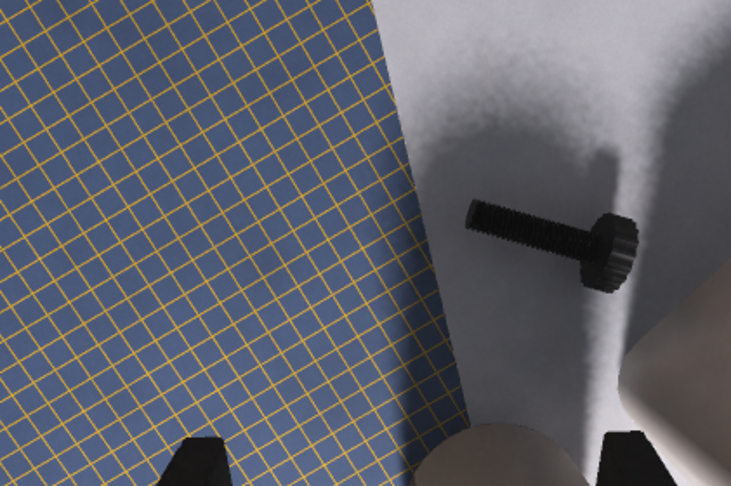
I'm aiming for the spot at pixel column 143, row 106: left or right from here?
left
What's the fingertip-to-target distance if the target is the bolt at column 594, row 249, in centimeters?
approx. 13.7 cm
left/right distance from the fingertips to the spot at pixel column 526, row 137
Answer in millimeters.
44 mm to the right
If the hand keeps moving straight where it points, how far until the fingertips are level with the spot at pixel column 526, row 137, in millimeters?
approx. 150 mm
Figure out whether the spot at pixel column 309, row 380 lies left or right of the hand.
left
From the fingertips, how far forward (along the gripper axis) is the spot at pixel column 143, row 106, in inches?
approx. 5.8 in
